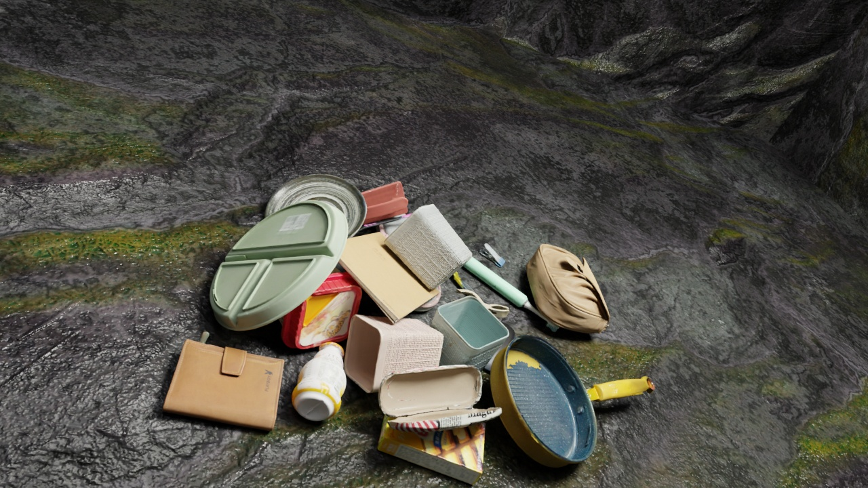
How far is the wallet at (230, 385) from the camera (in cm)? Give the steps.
Edges: (172, 376), (279, 396)
Actual size ≈ 13.7 cm
Size in the image = √((279 - 172)² + (396 - 376)²) = 109 px
Focal length ≈ 620 px
Depth = focal length × actual size / size in the image = 620 × 13.7 / 109 = 77.9 cm
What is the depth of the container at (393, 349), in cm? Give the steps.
Edges: (344, 355), (441, 354)
Actual size ≈ 13.7 cm
Size in the image = √((441 - 344)² + (355 - 354)²) = 97 px
Depth = focal length × actual size / size in the image = 620 × 13.7 / 97 = 87.6 cm
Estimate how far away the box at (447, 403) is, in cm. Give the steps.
Edges: (389, 425), (500, 408)
Actual size ≈ 14.9 cm
Size in the image = √((500 - 389)² + (425 - 408)²) = 112 px
Depth = focal length × actual size / size in the image = 620 × 14.9 / 112 = 82.5 cm
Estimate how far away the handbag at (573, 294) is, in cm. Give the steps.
Edges: (547, 243), (581, 332)
Actual size ≈ 18.4 cm
Size in the image = √((581 - 547)² + (332 - 243)²) = 95 px
Depth = focal length × actual size / size in the image = 620 × 18.4 / 95 = 120.1 cm
